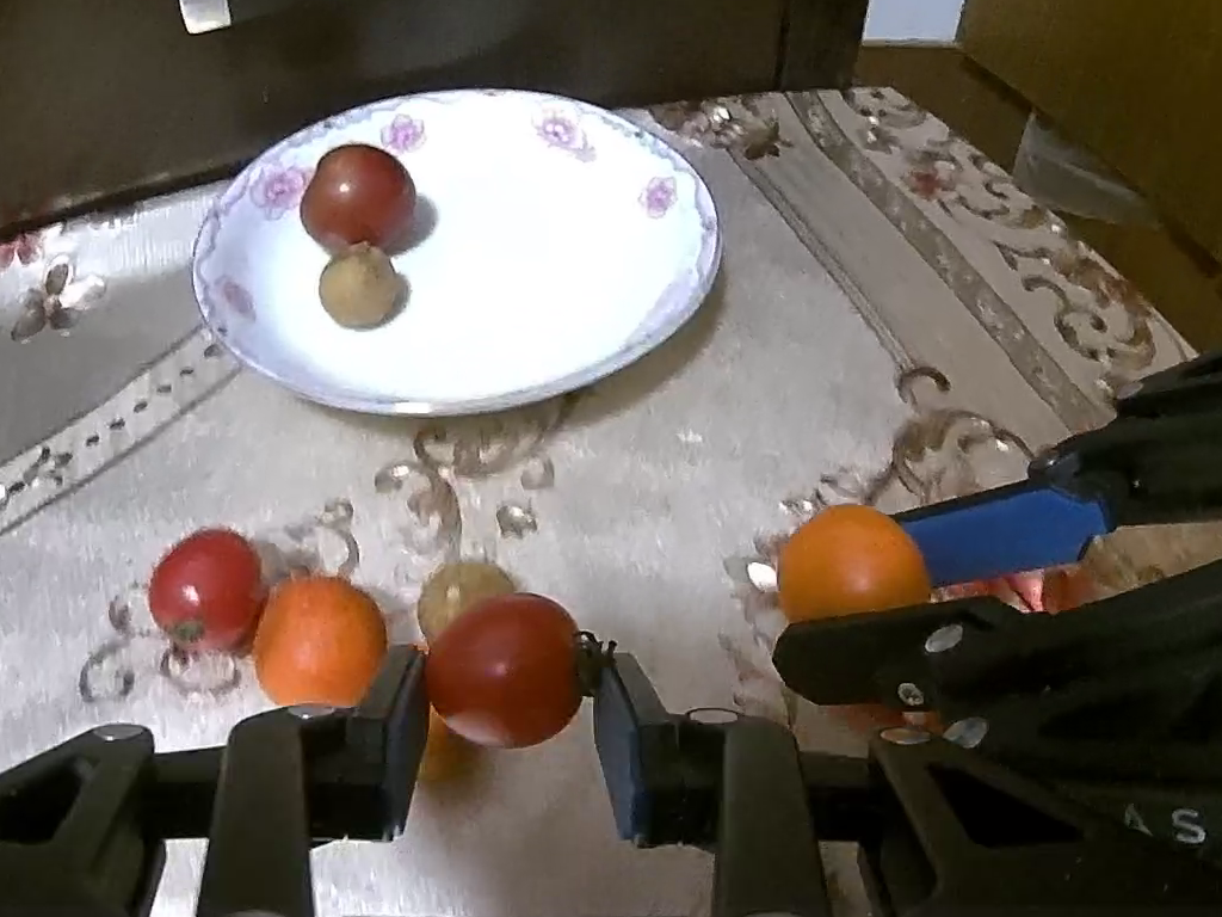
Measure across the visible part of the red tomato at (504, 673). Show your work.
Actual size ≈ 2.6 cm
Edges: (504, 591), (504, 748)
Size in pixels = 748 - 591 = 157 px
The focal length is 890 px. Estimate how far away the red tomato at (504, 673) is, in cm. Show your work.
Distance from the camera = focal length · actual size / size in pixels = 890 · 2.6 / 157 = 14.7 cm
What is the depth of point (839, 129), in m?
0.384
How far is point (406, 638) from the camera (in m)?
0.232
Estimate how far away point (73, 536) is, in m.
0.253
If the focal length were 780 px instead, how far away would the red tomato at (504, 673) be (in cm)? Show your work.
Distance from the camera = focal length · actual size / size in pixels = 780 · 2.6 / 157 = 12.9 cm
